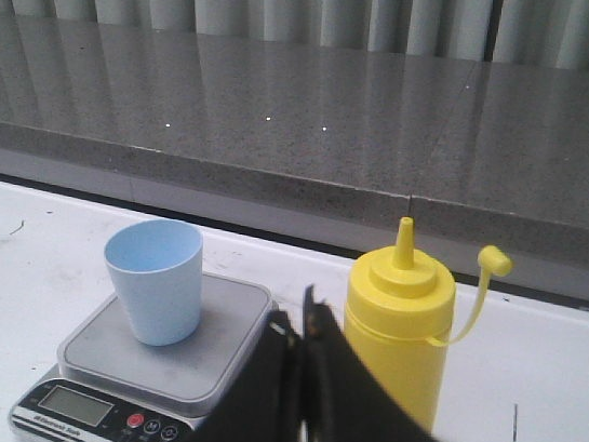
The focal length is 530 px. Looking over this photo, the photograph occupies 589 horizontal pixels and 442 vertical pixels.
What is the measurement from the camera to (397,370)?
31.3 centimetres

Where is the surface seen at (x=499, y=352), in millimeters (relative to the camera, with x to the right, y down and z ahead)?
(184, 118, 486)

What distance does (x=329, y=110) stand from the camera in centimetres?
76.9

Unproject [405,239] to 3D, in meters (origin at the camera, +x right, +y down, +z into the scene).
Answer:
(0.062, 0.010, 0.295)

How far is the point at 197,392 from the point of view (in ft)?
1.299

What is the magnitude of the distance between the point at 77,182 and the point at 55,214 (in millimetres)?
56

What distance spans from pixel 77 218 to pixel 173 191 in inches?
5.17

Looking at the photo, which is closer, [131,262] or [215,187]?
[131,262]

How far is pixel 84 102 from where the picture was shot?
790mm

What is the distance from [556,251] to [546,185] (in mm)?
86

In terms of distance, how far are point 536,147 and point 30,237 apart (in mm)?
624

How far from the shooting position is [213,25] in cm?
121.9

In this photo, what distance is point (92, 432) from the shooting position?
0.383m

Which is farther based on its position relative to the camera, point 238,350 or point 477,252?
point 477,252

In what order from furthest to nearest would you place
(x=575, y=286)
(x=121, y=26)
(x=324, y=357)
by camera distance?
(x=121, y=26), (x=575, y=286), (x=324, y=357)

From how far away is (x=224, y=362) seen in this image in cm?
41.9

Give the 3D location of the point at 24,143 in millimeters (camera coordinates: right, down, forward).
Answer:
(-366, -106, 721)

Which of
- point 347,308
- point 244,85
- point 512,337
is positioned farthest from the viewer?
point 244,85

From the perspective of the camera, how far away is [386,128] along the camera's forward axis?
709 mm

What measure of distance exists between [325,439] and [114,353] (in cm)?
39.4

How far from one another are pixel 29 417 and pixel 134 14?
1.154m

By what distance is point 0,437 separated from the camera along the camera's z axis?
404 mm

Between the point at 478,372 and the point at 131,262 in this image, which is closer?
the point at 131,262
